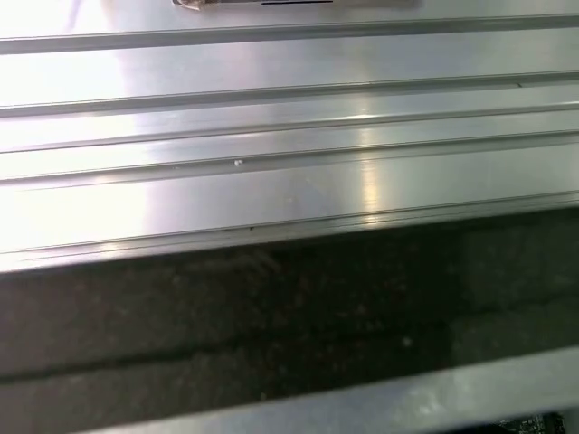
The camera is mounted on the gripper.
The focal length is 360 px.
Q1. How far is the slatted table near (x=272, y=181) from me, looking through this camera, in cm? Format: JSON
A1. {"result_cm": 20.6}

Q2. I want to know how far the point at (x=372, y=154) is from the camera. (in cm) Format: JSON
A2. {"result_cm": 21.4}

Q3. Please give distance of the slatted table near (x=272, y=181) from the point at (x=240, y=151). (in cm) Format: JSON
A3. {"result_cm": 2.6}

Q4. At what distance from the camera does the point at (x=98, y=61) appear, in cm? Format: JSON
A4. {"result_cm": 20.1}

Q5. Estimate depth: the point at (x=467, y=18). (in cm) Format: JSON
A5. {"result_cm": 22.6}

Q6. How far away from the viewer does the point at (x=240, y=151) sit, in cm? Format: JSON
A6. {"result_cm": 20.7}

Q7. Find the distance between the point at (x=467, y=18) and the point at (x=384, y=203). (in cm) Format: JSON
A7. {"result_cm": 13.4}

Q8. So is the point at (x=384, y=203) further from the camera than 9 cm, would you say? Format: JSON
A8. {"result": true}

